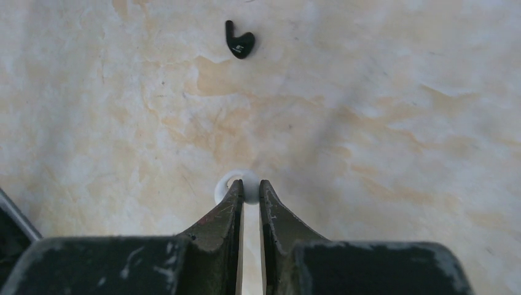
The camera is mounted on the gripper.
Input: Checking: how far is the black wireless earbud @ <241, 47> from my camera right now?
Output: Roughly 17.5 centimeters.
